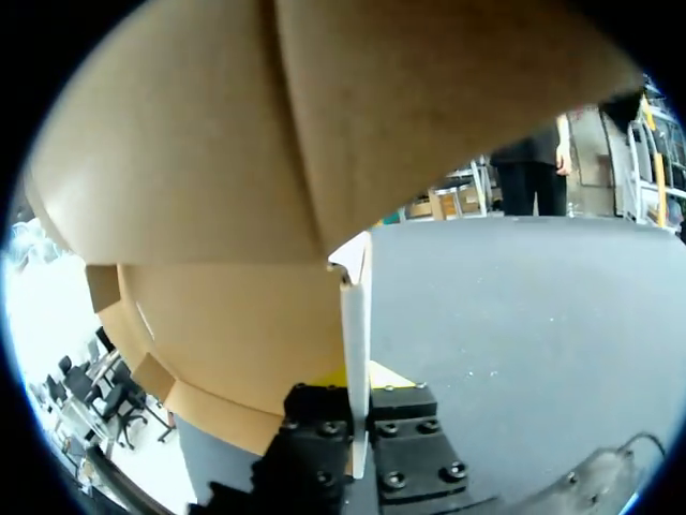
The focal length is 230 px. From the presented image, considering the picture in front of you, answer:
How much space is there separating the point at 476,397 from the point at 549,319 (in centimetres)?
11.4

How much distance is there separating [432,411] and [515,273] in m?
0.263

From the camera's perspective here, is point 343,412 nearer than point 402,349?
Yes

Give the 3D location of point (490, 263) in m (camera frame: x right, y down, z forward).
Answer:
(0.194, -0.018, 0.291)

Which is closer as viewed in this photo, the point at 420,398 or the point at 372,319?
the point at 420,398

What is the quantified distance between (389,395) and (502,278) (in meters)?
0.253

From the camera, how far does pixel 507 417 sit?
108 millimetres

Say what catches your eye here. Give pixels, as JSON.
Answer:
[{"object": "box", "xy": [248, 161]}]

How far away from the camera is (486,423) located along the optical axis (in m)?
0.113

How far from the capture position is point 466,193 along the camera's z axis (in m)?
2.298

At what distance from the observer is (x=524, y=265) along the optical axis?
25.2 centimetres

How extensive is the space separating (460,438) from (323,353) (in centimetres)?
11.4

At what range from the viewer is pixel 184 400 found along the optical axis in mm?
137

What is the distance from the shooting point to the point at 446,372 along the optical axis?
170 millimetres

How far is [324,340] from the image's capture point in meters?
0.103

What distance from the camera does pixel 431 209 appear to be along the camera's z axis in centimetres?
263.2

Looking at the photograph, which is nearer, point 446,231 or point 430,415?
point 430,415

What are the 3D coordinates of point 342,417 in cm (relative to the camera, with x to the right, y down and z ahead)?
(-0.5, 4.6, 6.3)
